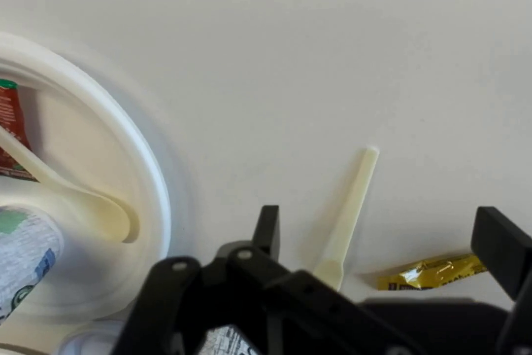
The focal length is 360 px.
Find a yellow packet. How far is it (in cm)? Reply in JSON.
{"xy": [434, 271], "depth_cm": 27.6}
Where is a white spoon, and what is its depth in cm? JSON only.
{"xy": [96, 209], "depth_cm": 27.0}
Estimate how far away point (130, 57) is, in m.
0.234
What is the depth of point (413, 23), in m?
0.218
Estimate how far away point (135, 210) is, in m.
0.274
